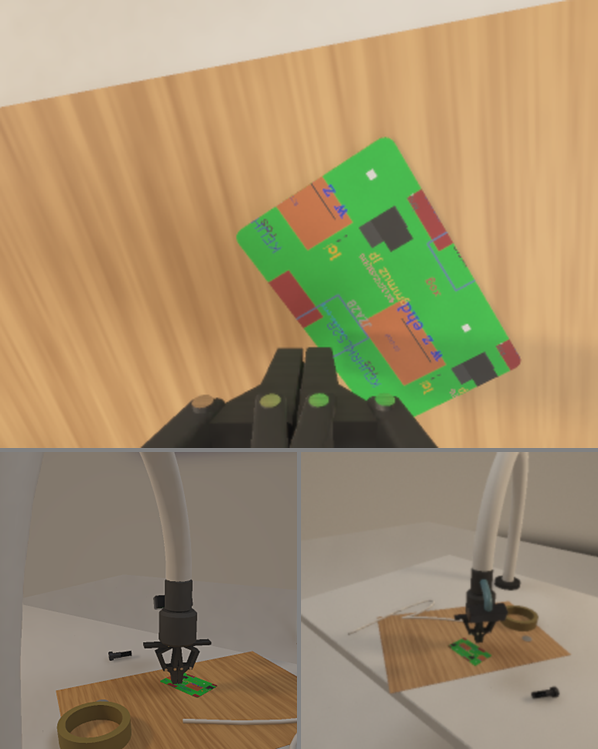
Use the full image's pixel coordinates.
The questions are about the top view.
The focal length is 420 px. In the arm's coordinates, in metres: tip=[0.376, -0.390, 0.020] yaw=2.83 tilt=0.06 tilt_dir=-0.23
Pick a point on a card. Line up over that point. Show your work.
Card: at (381, 283)
Spot straight below the gripper: (311, 343)
Offset right in the image ≈ 0.022 m
Offset up in the image ≈ 0.022 m
Image right, in the arm's axes = (cos(yaw), sin(yaw)) = (cos(2.83), sin(2.83)) = (-0.952, 0.307)
Image up, in the arm's axes = (-sin(yaw), cos(yaw)) = (-0.307, -0.952)
Move = offset right × image right + offset up × image up = 0.022 × (-0.952, 0.307) + 0.022 × (-0.307, -0.952) = (-0.028, -0.014) m
Target = tip + move = (0.376, -0.390) + (-0.028, -0.014) = (0.348, -0.404) m
Distance to move = √((-0.028)² + (-0.014)²) = 0.031 m
Lined up before moving (within 0.02 m)? 0.031 ≥ 0.02, so no
